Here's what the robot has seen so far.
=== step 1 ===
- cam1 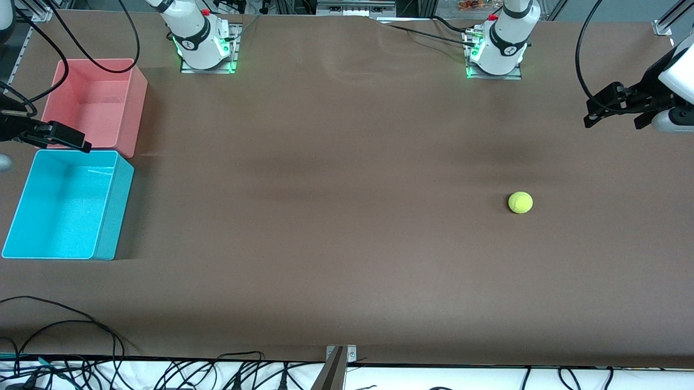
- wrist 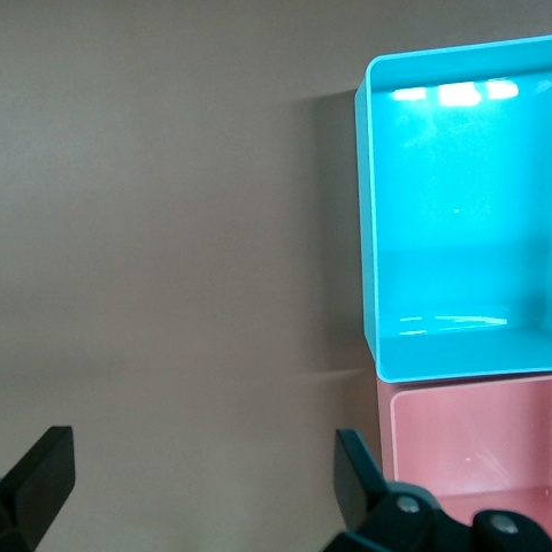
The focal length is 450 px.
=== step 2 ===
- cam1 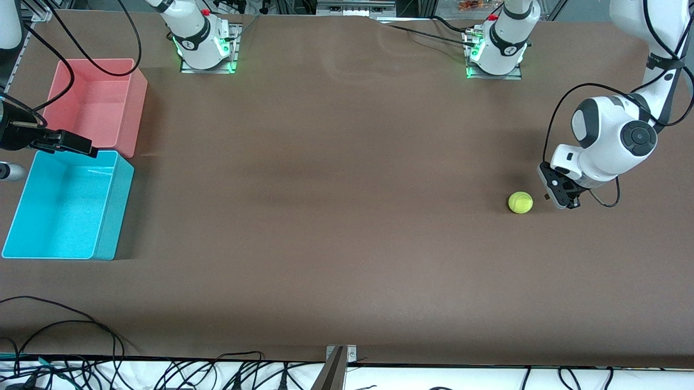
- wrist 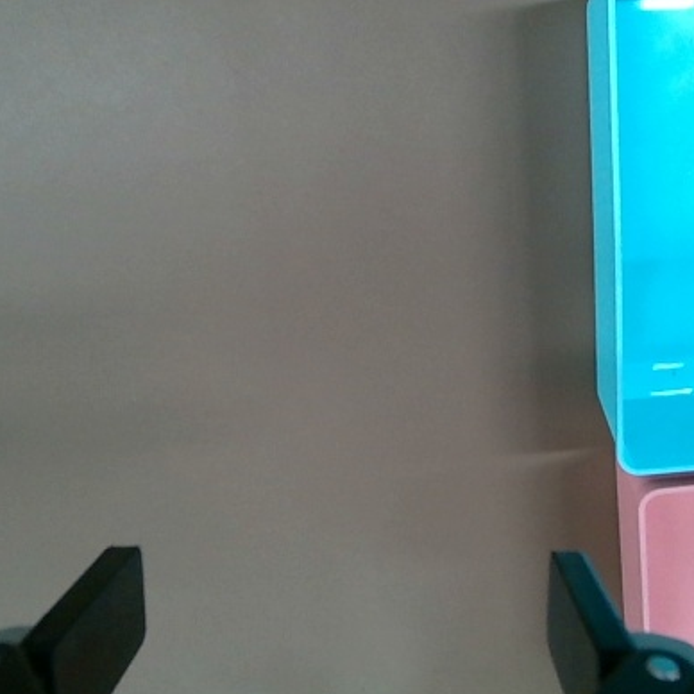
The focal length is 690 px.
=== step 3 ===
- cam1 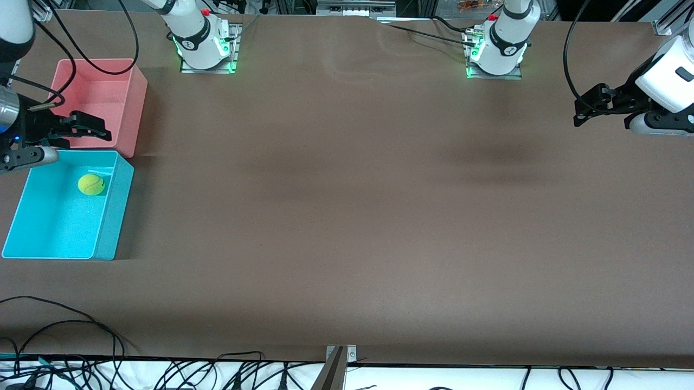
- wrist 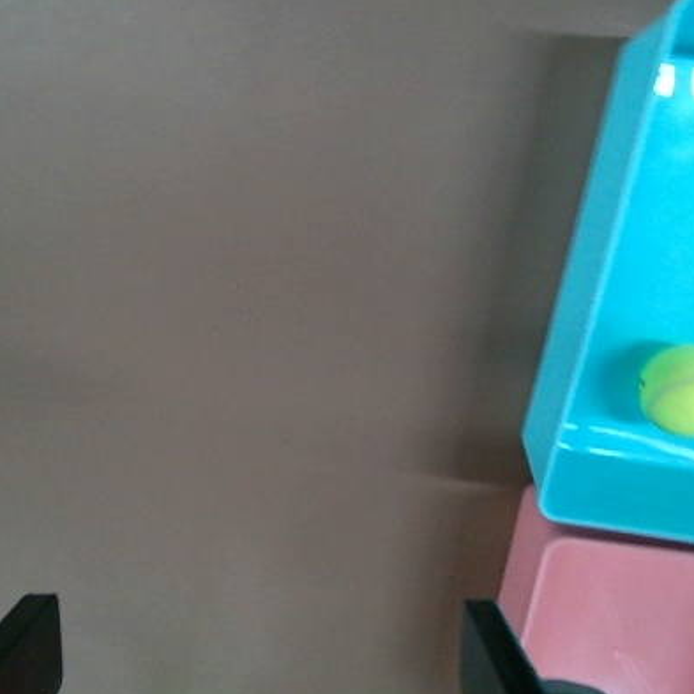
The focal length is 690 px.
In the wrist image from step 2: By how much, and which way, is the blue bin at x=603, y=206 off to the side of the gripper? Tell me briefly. For the blue bin at x=603, y=206: 14.6cm to the right.
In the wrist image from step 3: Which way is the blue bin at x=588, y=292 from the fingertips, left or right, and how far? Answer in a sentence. My estimate is 18.7cm to the right.
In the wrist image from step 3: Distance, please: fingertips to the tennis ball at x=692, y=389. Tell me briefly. 40.8cm.
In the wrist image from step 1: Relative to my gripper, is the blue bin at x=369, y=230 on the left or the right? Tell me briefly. Right.
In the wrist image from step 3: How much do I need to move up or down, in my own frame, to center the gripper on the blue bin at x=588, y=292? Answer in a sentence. Offset is 7.5cm up.
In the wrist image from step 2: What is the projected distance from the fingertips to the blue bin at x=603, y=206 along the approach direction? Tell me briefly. 29.3cm.
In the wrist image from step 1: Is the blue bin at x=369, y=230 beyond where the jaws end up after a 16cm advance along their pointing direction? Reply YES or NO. YES
